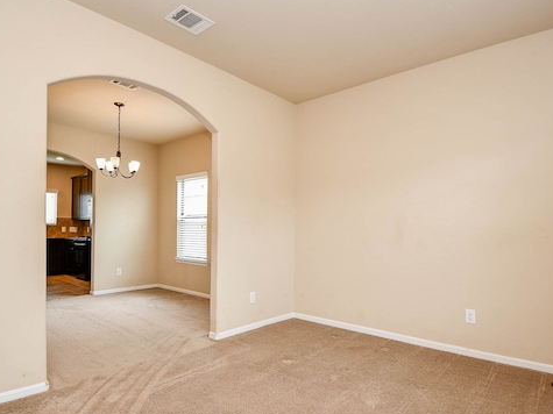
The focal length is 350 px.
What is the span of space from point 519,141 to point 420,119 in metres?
0.92

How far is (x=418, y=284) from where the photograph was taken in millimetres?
3607

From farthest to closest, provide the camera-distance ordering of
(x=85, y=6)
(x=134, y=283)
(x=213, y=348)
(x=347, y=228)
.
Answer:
1. (x=134, y=283)
2. (x=347, y=228)
3. (x=213, y=348)
4. (x=85, y=6)

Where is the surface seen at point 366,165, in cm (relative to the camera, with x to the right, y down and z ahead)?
(104, -47, 409)

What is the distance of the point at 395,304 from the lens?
375cm

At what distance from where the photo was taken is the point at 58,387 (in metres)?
2.43

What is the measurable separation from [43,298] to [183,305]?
292cm

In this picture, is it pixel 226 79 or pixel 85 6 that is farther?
pixel 226 79

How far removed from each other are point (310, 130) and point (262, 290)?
2.16m

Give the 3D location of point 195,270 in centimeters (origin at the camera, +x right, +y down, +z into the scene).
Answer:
(-144, 112, 606)

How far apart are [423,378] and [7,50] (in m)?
3.85

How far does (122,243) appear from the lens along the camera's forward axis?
20.8 ft

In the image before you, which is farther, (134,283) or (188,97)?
(134,283)

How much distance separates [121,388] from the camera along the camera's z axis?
8.01ft

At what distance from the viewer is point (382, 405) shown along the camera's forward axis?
2.29 meters

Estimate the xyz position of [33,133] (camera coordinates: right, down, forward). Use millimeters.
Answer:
(-1712, -517, 2438)

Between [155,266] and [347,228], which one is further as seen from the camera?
[155,266]

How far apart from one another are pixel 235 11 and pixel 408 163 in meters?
2.25

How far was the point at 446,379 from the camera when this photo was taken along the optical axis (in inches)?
107

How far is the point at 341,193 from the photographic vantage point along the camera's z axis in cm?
427

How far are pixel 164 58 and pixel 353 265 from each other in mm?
2962

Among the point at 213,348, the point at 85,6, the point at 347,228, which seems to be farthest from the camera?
the point at 347,228

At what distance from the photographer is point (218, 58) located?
3.56m
